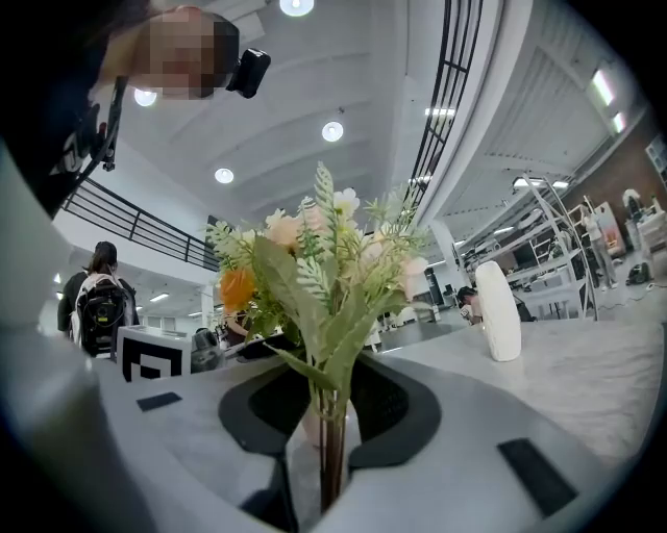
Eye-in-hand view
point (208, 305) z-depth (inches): 129.8
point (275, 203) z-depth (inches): 228.7
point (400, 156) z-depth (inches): 164.2
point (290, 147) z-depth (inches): 153.1
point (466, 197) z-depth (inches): 98.5
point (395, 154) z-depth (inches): 161.9
